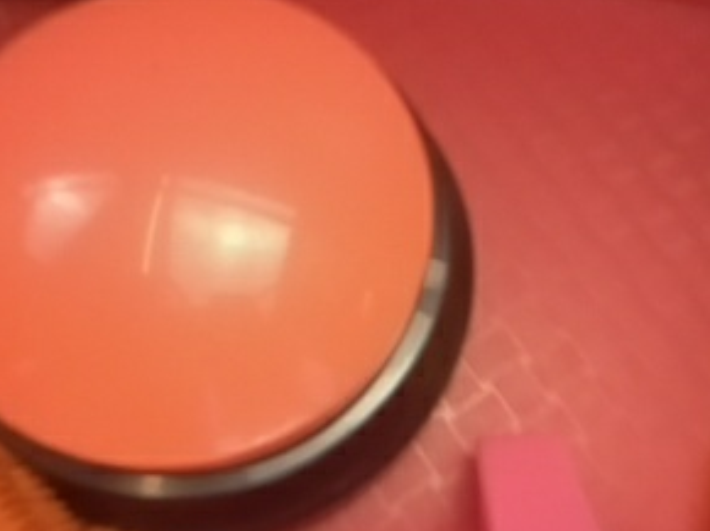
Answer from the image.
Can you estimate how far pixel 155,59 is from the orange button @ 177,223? 0.025 m.
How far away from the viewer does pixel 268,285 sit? 0.105 m.
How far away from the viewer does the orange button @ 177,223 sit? 0.107 m.
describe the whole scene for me A shiny orange dome-shaped object with a silvery rim sits on a reddish surface that has a woven-looking pattern. Part of a pink block-like item shows at the bottom right, and something orange and rough-textured peeks in at the bottom left. The image is fairly blurry.
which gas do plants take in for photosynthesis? Carbon dioxide
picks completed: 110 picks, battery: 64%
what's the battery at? The battery is at 64%.
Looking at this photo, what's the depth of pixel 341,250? 0.106 m.
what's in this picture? A blurry close-up of a glossy orange round object with a metallic-looking rim on a reddish patterned surface, with part of a pink item nearby.
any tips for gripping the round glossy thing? Grip by the rim; the dome may be slippery.
